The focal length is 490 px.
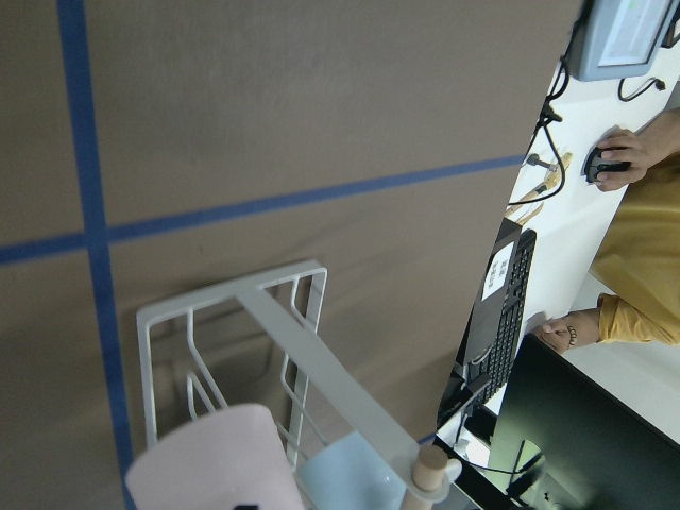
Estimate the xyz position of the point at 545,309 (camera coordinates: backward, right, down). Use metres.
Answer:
(-1.108, 0.461, 0.127)

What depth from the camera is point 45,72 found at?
0.20 metres

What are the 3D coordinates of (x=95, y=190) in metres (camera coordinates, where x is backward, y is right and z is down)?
(-0.234, -0.117, -0.030)

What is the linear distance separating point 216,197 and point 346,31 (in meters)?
0.12

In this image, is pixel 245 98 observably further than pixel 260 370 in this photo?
No

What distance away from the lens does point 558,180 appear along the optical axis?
30.88 inches

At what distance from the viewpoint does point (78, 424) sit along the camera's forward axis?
0.29 metres

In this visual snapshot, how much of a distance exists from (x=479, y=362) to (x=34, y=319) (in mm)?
730

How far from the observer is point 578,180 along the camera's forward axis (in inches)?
34.10

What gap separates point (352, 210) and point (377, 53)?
0.358ft

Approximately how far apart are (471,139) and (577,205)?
23.97 inches

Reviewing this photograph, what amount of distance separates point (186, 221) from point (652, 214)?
3.990ft

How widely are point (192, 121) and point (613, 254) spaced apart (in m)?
1.25

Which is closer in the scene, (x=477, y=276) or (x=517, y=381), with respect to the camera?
(x=477, y=276)

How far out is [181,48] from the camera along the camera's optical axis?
228mm

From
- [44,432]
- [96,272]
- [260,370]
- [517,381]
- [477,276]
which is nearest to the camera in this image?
[96,272]

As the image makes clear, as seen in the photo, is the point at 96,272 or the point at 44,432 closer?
the point at 96,272

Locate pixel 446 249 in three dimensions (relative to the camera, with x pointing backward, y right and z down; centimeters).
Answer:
(-47.7, 10.2, -0.4)

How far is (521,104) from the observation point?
437 mm

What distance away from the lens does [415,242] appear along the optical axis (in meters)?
0.44

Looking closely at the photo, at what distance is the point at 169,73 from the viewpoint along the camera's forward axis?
0.23 m

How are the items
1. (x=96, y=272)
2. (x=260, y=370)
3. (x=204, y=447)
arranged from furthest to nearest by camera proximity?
(x=260, y=370), (x=96, y=272), (x=204, y=447)

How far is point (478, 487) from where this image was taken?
0.76 m
